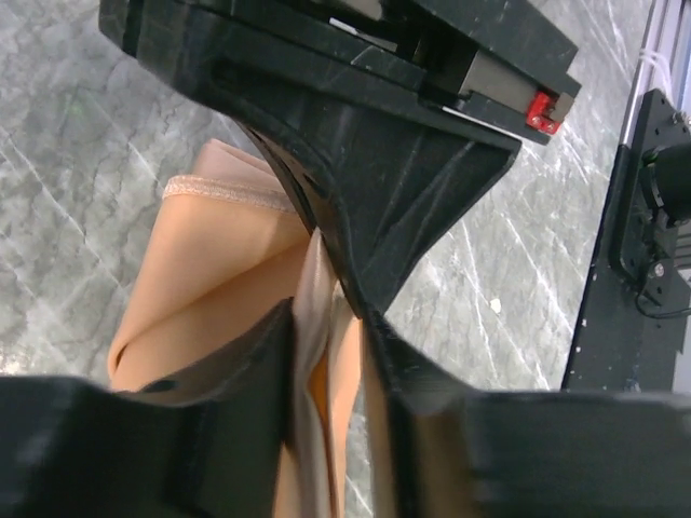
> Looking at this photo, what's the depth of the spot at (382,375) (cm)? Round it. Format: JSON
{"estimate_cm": 8}
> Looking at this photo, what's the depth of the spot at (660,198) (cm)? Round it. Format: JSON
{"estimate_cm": 34}
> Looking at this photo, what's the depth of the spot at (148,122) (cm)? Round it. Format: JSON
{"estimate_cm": 17}
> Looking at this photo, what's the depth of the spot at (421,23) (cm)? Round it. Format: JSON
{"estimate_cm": 8}
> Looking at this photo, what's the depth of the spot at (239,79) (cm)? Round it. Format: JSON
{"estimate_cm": 7}
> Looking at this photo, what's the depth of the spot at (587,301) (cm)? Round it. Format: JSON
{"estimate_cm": 30}
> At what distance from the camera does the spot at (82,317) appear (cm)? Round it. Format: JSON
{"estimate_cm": 15}
